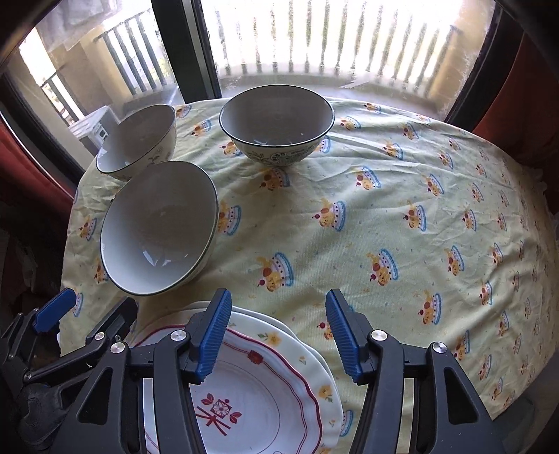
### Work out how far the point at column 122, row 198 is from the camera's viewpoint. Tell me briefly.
Depth: 17.3 centimeters.

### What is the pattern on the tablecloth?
Small repeated cartoon animals with blue arches

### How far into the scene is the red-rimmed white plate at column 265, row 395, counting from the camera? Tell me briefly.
The red-rimmed white plate at column 265, row 395 sits about 14.6 centimeters away.

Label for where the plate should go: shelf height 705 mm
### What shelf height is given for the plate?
705 mm

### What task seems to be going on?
Robot grippers seem to be handling or arranging dishes on a table.

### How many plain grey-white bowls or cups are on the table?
There are three plain grey-white bowls or cups.

